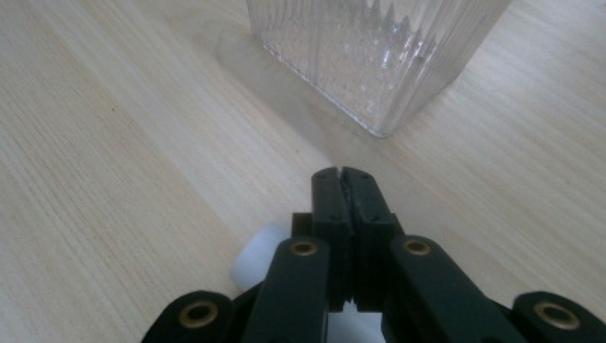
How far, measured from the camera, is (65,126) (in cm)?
15.2

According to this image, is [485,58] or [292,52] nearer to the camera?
[292,52]

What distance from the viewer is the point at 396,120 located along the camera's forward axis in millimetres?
147

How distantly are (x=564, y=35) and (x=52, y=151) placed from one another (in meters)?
0.293

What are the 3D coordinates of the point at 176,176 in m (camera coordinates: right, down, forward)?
(-0.055, 0.002, 0.144)

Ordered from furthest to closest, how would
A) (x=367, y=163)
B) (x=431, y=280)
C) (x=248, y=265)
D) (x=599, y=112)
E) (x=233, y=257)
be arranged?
(x=599, y=112), (x=367, y=163), (x=233, y=257), (x=248, y=265), (x=431, y=280)

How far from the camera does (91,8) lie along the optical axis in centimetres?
18.8

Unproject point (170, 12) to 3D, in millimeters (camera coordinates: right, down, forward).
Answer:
(-77, -92, 190)

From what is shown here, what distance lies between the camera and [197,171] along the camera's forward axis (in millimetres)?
146

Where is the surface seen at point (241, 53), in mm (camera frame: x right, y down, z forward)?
(-34, -64, 179)

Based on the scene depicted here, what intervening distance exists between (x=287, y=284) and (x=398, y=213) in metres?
0.094

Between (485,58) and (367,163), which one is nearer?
(367,163)

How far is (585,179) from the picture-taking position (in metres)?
0.156

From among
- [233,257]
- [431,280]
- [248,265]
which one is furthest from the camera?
[233,257]

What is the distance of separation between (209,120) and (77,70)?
7.5 centimetres

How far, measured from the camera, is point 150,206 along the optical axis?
0.137 meters

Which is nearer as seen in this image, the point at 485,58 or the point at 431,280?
the point at 431,280

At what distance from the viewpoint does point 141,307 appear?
12.0cm

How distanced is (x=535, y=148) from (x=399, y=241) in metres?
0.135

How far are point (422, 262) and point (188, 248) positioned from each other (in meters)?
0.096

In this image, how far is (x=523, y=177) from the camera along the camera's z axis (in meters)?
0.155

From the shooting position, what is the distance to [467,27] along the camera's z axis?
0.387 feet

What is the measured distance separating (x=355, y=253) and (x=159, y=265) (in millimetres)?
85
